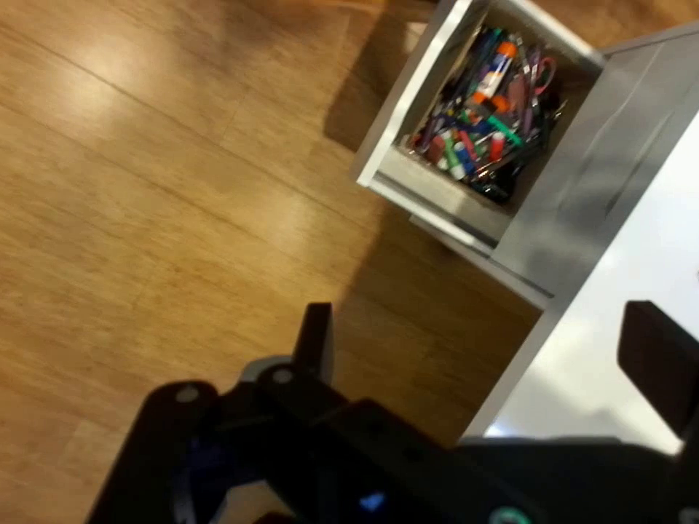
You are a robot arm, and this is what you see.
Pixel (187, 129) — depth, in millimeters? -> 1160 millimeters
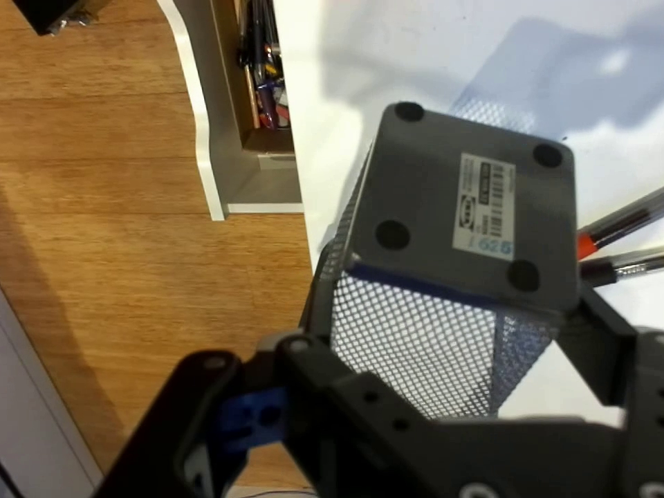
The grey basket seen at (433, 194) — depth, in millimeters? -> 148 millimeters
